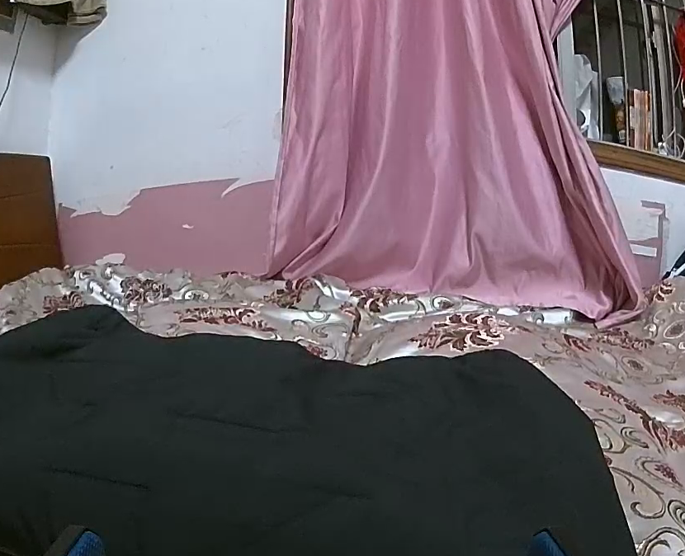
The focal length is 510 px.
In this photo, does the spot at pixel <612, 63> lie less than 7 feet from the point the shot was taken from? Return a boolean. True
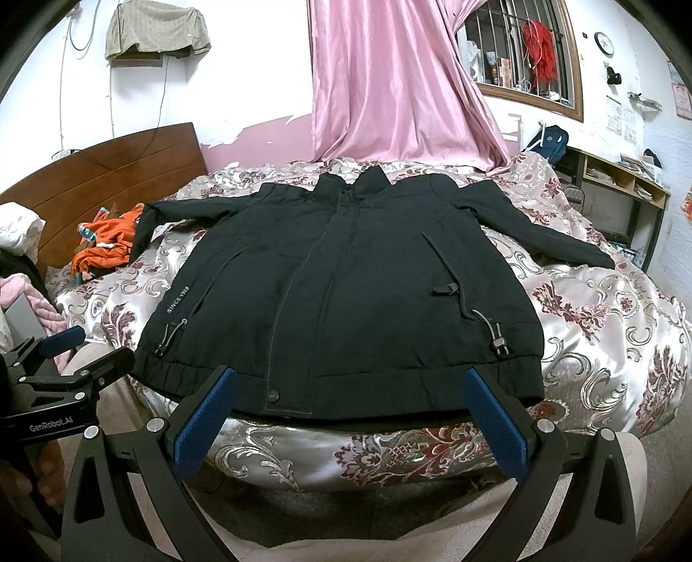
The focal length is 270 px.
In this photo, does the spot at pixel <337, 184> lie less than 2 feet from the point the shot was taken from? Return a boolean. False
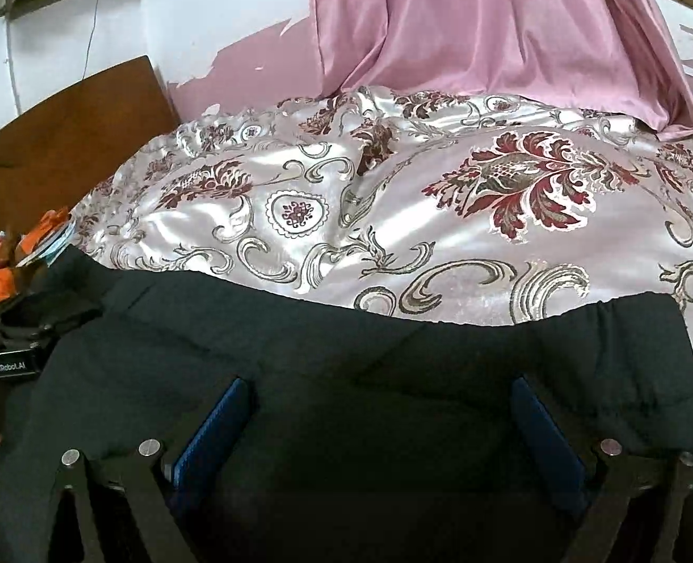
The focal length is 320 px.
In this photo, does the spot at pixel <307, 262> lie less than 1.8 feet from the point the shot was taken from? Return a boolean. True
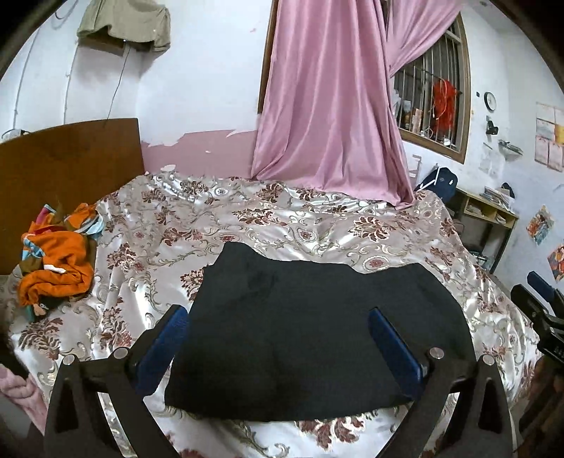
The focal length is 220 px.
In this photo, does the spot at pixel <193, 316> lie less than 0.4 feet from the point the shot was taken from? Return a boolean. False
